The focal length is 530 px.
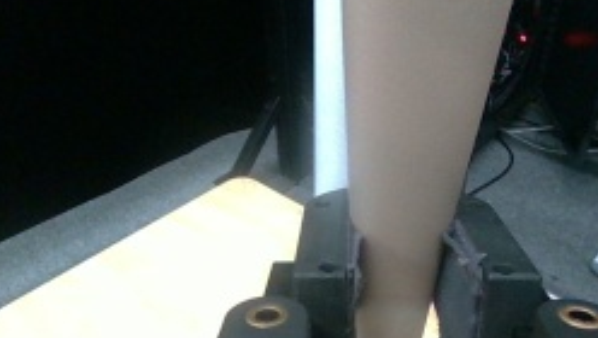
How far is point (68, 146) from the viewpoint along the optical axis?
4.680 feet

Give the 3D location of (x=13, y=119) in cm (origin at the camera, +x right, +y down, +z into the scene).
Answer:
(-66.9, -11.3, 130.1)

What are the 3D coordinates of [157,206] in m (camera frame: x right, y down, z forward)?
(-0.434, 0.119, 1.664)

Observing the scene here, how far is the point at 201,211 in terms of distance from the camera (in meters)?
0.632

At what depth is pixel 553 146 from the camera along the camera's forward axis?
187.1cm

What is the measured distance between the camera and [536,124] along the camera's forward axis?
1.995 metres

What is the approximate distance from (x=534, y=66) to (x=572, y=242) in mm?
845

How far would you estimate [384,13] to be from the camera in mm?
65

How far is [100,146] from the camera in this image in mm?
1496

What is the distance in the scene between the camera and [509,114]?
6.617 ft

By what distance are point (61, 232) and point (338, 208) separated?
1662 millimetres

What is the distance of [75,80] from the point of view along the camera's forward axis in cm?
138.0

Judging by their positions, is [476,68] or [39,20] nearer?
[476,68]

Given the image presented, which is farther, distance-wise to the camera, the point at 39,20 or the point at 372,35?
the point at 39,20

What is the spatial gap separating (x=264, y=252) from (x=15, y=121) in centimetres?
99.7

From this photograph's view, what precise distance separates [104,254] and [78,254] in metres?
1.027

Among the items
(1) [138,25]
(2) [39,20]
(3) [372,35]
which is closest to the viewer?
(3) [372,35]

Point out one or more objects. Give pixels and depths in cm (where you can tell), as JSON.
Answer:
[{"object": "stand", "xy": [324, 56]}, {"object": "spoon", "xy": [423, 105], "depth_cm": 7.1}]
